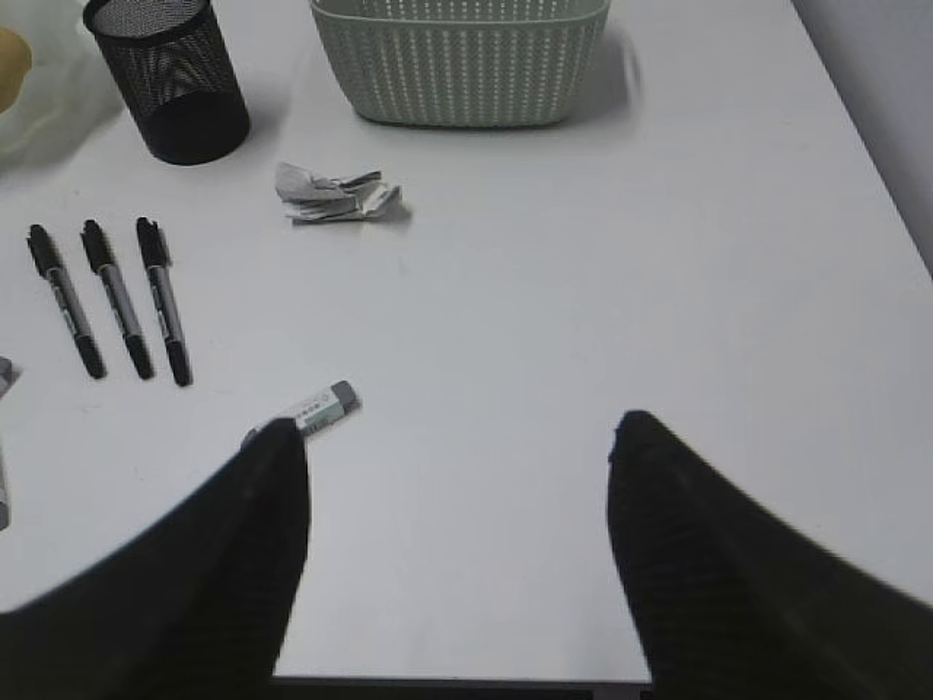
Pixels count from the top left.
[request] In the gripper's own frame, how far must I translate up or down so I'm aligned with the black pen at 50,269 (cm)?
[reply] down: 7.9
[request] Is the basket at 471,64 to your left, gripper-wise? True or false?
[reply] false
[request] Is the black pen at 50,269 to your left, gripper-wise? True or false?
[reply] true
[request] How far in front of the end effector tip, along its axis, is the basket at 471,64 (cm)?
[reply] 40.0
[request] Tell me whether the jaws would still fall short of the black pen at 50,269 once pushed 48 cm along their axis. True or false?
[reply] false
